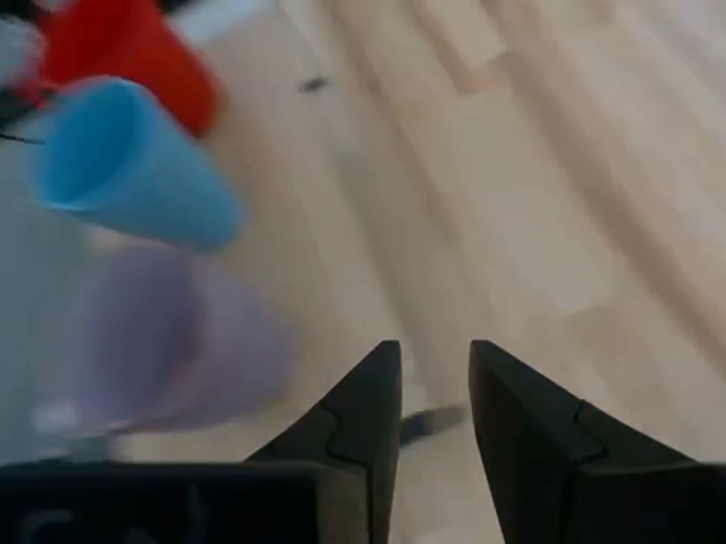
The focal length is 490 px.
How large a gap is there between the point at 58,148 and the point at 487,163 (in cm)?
34.0

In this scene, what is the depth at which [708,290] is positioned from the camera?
1.189 feet

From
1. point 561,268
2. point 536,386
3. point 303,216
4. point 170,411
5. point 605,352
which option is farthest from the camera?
point 561,268

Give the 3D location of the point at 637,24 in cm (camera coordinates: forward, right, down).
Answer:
(45.7, 26.8, -24.1)

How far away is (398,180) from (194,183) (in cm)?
23.4

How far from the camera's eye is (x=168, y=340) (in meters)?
0.270

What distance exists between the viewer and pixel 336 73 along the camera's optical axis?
22.16 inches

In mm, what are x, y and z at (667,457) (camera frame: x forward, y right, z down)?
(58, 38, 23)

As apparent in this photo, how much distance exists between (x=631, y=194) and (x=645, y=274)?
0.073m

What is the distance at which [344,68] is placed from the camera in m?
0.562

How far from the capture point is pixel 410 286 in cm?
44.7

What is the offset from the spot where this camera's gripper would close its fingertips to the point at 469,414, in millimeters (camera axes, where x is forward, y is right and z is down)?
(285, 69, 97)

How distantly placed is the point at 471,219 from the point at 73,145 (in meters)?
0.309

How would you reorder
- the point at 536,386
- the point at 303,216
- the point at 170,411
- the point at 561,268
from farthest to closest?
the point at 561,268, the point at 303,216, the point at 170,411, the point at 536,386

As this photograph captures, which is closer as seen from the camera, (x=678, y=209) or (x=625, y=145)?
(x=678, y=209)

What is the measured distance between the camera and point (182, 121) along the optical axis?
0.371 meters

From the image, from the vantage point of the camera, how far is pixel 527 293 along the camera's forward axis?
40.9 centimetres

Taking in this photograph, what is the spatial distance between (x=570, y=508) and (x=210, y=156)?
366 millimetres

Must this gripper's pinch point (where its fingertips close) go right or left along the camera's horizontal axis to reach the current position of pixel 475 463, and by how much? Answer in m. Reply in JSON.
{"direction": "right", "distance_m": 0.071}

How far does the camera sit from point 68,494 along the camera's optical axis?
3.7 centimetres

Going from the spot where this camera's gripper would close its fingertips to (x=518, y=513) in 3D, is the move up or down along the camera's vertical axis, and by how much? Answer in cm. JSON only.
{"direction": "down", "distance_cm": 2.0}

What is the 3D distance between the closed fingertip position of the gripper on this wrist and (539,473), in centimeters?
4.1

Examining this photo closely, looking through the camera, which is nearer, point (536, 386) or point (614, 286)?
point (536, 386)

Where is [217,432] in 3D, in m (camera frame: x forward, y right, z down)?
(0.301, -0.087, 0.097)

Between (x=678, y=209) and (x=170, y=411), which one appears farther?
(x=678, y=209)

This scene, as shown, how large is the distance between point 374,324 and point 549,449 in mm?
225

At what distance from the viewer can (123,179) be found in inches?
10.12
